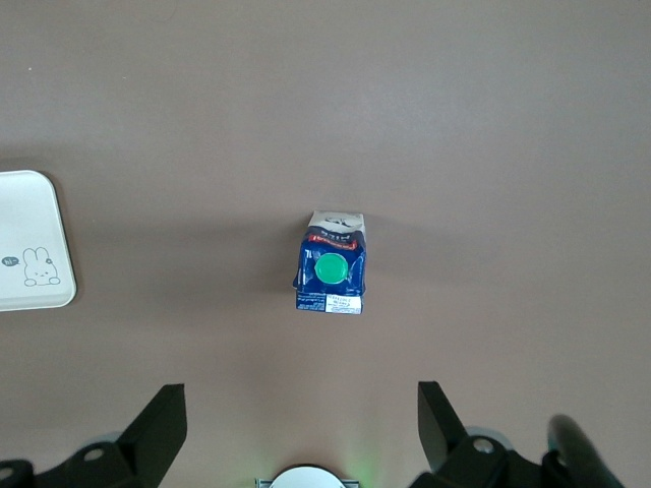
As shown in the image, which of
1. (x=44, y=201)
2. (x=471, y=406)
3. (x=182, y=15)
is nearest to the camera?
(x=182, y=15)

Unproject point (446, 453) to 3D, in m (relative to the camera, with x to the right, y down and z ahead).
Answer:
(0.035, 0.062, 0.115)

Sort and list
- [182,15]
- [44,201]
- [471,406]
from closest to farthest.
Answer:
[182,15]
[44,201]
[471,406]

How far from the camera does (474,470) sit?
0.095 meters

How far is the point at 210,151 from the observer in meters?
0.589

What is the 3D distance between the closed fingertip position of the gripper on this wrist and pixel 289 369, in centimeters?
52.2

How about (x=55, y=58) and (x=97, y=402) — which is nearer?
(x=55, y=58)

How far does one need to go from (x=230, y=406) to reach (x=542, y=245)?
577mm

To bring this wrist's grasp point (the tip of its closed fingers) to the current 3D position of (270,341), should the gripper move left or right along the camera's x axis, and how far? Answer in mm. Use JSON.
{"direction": "left", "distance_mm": 85}

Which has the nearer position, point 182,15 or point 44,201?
point 182,15

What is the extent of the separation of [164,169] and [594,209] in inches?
25.76

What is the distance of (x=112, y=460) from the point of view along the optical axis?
0.101m

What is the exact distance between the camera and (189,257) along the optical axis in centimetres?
62.5

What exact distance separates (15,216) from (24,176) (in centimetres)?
6.7

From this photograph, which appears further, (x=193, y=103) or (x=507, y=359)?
(x=507, y=359)

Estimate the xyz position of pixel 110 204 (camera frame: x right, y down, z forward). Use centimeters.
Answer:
(-34.0, -6.4, 61.0)

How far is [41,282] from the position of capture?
63.3cm

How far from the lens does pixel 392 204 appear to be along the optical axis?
59.7 centimetres

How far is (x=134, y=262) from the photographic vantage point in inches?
24.77

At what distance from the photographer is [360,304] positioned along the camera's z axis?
1.372 ft

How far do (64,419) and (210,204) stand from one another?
481 mm

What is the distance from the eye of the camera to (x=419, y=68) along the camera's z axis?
0.555 m

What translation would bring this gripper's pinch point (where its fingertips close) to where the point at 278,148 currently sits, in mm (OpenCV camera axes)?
(-63, -203, 421)

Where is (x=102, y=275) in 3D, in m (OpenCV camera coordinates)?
(-0.367, 0.048, 0.635)

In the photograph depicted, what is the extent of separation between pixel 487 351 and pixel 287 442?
1.247ft

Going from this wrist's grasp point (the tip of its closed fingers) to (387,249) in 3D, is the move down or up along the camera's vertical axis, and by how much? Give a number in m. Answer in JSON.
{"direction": "up", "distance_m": 0.054}

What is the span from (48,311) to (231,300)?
0.312 m
